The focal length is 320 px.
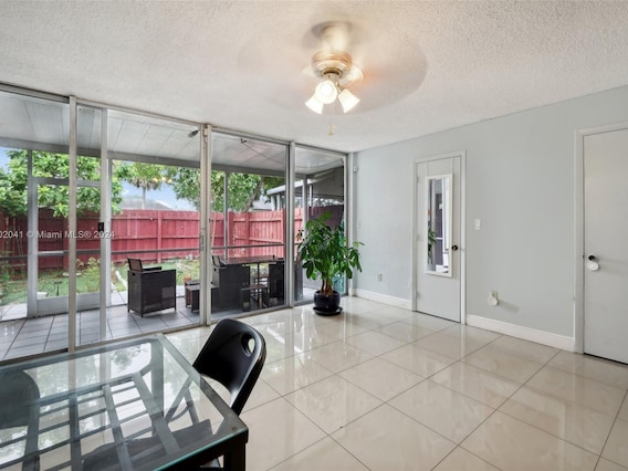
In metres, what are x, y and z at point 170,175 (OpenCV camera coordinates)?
(-1.74, -0.74, 3.94)

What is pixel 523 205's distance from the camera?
3315mm

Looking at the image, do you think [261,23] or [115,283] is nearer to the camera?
[261,23]

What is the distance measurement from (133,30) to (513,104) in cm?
337

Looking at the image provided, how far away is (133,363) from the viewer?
143 cm

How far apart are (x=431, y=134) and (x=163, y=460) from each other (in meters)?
4.38

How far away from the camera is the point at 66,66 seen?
8.32ft

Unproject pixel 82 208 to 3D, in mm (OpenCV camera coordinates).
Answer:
(-2304, -270, 3253)

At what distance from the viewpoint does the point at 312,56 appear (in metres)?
2.26

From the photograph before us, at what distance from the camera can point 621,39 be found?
2.00 meters

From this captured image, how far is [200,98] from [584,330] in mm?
4321

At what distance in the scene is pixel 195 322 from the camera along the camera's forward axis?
4.01 m

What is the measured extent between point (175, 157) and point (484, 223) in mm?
3851

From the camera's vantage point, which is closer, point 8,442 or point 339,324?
point 8,442

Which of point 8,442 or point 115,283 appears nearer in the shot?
point 8,442

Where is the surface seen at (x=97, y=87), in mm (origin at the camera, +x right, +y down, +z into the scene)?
(-1917, -1314, 2896)

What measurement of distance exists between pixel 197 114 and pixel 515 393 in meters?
3.95

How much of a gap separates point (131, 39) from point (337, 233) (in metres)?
3.14

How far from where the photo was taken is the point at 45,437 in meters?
0.96

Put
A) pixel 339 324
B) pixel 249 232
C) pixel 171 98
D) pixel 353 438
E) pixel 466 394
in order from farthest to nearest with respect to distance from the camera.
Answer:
pixel 249 232 > pixel 339 324 > pixel 171 98 > pixel 466 394 > pixel 353 438

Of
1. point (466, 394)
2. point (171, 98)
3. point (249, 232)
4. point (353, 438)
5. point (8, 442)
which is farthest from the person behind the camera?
point (249, 232)

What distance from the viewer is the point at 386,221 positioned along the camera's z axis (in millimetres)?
4872

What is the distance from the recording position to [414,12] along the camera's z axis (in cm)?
181
